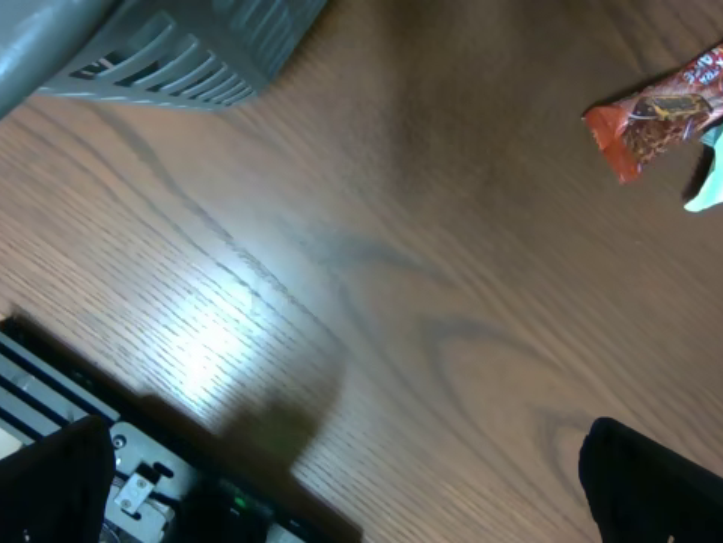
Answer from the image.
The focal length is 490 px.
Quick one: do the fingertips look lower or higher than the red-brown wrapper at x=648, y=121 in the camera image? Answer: Lower
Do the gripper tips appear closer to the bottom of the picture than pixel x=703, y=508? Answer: No
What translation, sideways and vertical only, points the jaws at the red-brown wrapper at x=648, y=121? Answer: Right: 19.0 cm and up: 2.3 cm
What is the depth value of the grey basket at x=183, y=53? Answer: About 14.2 cm
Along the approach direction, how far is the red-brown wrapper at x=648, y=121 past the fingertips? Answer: About 24.5 cm
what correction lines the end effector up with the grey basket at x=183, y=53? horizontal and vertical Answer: Left: 4.7 cm and up: 6.7 cm
